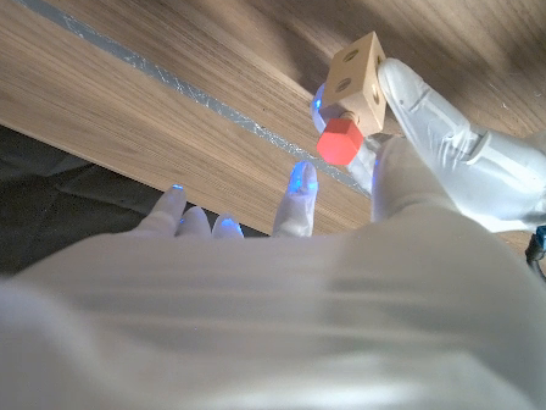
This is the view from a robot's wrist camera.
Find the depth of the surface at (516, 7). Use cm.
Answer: 21.8 cm
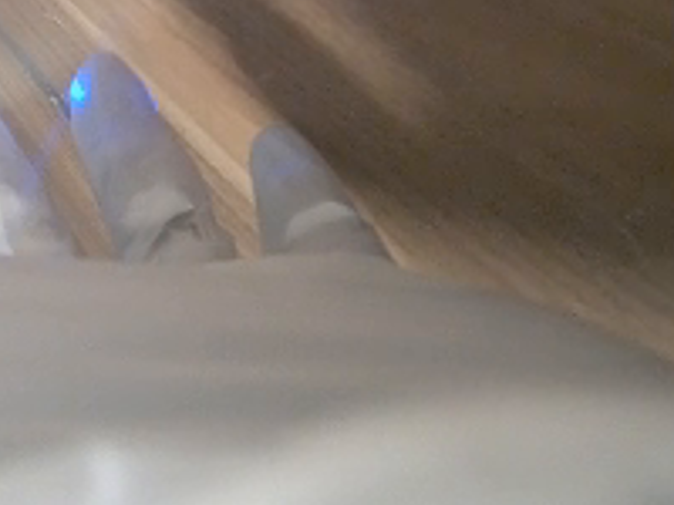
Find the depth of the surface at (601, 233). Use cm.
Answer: 15.3 cm
